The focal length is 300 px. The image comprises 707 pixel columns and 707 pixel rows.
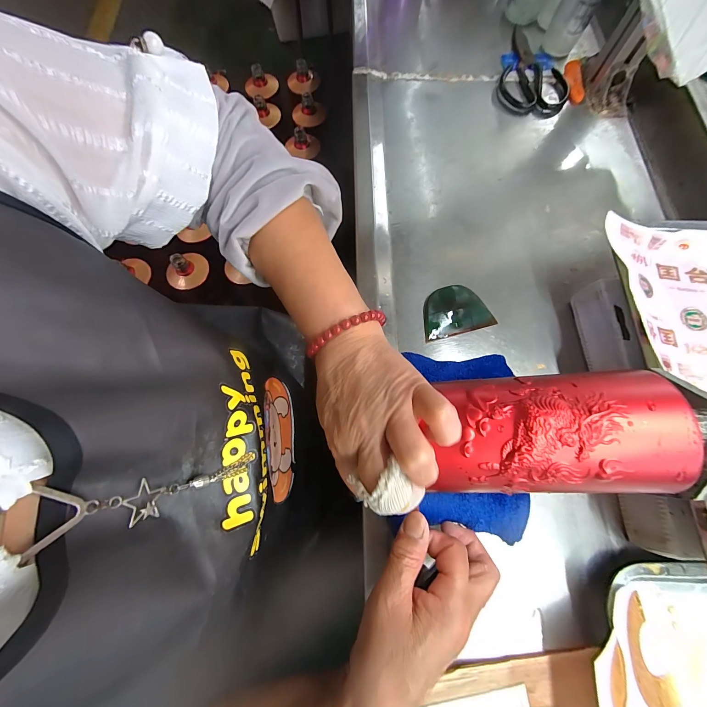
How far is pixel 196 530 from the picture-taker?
6.84 inches

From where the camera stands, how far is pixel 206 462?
0.190 m

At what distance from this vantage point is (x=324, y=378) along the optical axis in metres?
0.221

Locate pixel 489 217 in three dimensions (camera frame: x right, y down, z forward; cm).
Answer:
(30.9, -30.9, 69.1)

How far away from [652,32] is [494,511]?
0.589 meters

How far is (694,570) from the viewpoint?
269 millimetres

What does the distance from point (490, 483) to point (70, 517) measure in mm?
227

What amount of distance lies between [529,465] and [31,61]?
341mm

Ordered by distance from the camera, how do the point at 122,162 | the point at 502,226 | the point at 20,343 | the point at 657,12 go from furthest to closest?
the point at 502,226 → the point at 657,12 → the point at 122,162 → the point at 20,343

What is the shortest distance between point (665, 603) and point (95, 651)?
42.7 centimetres

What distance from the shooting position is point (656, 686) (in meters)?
0.252

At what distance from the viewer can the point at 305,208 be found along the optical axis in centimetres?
24.2

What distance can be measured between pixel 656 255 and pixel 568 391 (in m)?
0.255

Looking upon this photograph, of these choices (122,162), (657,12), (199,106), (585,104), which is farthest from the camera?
(585,104)

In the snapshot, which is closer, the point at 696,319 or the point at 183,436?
the point at 183,436

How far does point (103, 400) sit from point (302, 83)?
0.889 meters

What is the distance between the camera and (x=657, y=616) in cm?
27.0

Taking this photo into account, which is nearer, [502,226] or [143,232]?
[143,232]

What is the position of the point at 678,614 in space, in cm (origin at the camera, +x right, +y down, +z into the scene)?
(29.2, 23.5, 27.3)

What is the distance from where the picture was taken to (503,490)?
0.688 ft

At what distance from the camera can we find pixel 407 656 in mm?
174

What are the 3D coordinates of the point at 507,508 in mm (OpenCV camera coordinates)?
(128, 129, 253)

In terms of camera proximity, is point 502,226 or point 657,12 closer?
point 657,12
